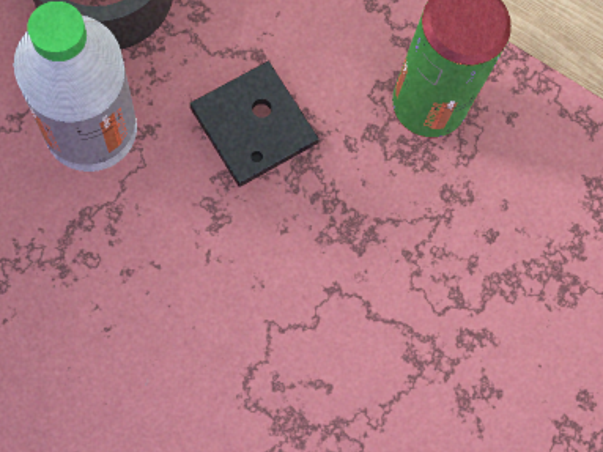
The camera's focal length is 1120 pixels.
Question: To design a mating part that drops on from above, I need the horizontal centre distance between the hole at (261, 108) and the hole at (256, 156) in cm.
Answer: 3.5 cm.

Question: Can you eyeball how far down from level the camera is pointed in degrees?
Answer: 74 degrees.

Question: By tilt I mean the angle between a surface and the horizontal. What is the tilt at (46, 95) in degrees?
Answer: 60 degrees.

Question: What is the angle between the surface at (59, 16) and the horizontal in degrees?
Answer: 0 degrees.

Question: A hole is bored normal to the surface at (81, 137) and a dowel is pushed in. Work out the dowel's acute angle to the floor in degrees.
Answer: 0 degrees.

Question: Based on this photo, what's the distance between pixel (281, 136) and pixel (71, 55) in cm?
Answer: 18.3 cm.

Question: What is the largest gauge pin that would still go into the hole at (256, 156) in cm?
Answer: 0.8 cm.

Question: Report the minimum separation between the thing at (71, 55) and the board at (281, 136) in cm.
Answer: 3.7 cm.

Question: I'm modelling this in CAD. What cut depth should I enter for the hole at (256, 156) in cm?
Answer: 0.8 cm.

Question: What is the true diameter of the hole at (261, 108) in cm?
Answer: 1.4 cm.

